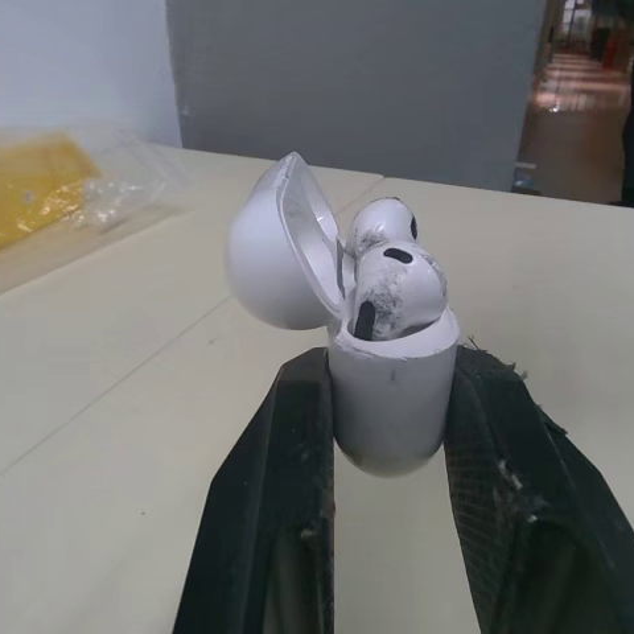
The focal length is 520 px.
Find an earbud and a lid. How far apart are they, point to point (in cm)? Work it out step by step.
Earbud: at (400, 284), depth ≈ 7.2 cm
Lid: at (283, 251), depth ≈ 7.5 cm
Gap across the image ≈ 1.7 cm
Depth gap = 7.5 − 7.2 = 0.3 cm
Distance = √(gap across the image² + depth gap²) = √(1.7² + 0.3²) = 1.7 cm
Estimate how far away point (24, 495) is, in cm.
21.5
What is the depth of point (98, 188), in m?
0.501
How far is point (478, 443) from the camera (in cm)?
6.9
